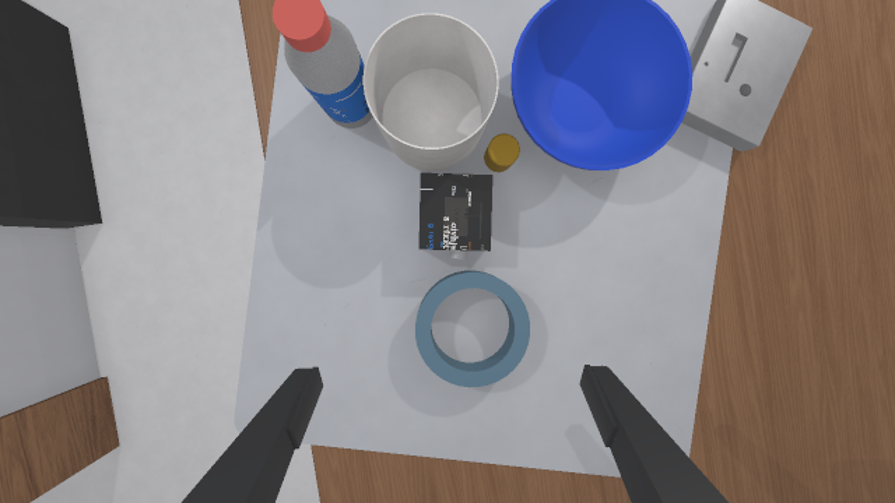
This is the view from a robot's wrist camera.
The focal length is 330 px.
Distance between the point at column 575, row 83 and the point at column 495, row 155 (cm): 11.4
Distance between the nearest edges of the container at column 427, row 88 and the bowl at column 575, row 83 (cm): 1.8
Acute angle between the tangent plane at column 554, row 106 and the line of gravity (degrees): 89
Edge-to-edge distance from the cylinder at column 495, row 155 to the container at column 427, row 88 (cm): 0.9
